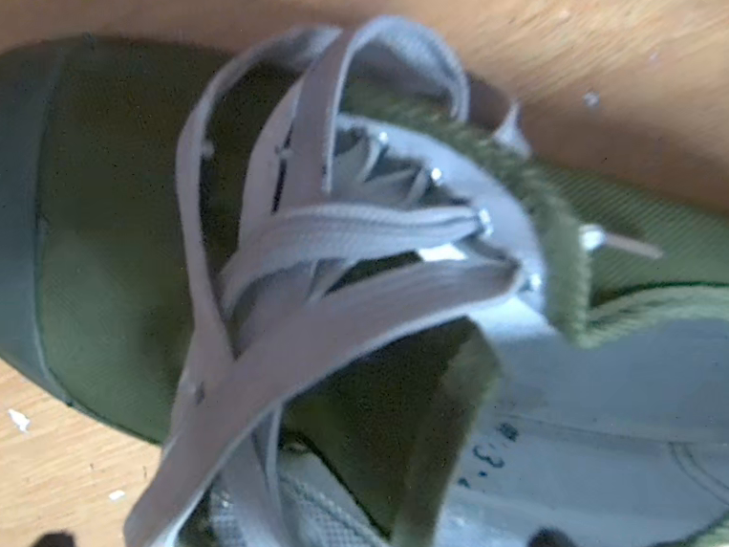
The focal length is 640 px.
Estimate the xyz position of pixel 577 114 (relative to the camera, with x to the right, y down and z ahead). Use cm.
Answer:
(6.1, -4.5, 19.4)

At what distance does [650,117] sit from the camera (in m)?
0.20

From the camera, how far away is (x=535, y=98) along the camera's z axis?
192mm

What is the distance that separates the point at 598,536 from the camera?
0.560 feet

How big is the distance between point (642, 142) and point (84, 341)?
0.16m

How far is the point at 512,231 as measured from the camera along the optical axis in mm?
119

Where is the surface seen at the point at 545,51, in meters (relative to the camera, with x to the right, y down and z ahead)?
(0.051, -0.061, 0.189)

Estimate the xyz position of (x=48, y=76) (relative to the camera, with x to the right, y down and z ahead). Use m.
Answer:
(-0.078, -0.045, 0.145)

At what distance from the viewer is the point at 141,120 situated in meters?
0.14

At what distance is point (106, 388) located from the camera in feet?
0.51

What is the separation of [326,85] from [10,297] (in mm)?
95

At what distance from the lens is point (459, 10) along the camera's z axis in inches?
7.25

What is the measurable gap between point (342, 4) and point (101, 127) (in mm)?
79

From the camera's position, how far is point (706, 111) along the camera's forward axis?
198 millimetres

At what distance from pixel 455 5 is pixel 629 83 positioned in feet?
0.18

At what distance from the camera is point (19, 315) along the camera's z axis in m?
0.15

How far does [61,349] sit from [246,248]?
0.07 metres
